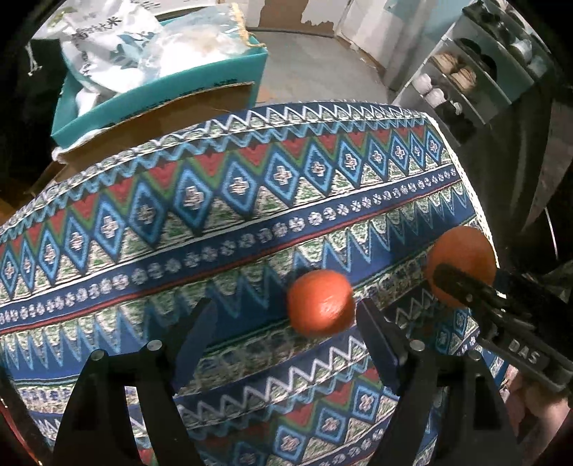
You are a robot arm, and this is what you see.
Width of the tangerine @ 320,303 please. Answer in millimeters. 42 mm
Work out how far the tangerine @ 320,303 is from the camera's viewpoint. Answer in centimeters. 12.2 cm
